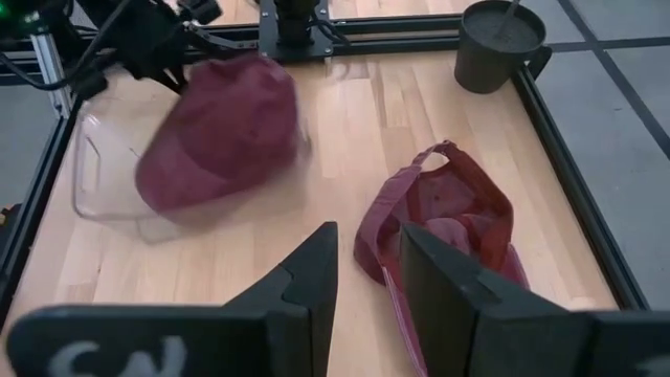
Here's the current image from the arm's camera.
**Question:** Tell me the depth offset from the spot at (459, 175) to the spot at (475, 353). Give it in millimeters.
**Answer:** Around -420 mm.

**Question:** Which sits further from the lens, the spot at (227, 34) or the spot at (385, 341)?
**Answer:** The spot at (227, 34).

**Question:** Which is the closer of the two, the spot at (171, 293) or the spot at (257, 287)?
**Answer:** The spot at (257, 287).

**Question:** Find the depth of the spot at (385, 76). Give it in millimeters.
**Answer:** Around 618 mm.

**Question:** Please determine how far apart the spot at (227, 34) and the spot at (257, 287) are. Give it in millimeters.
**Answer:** Around 683 mm.

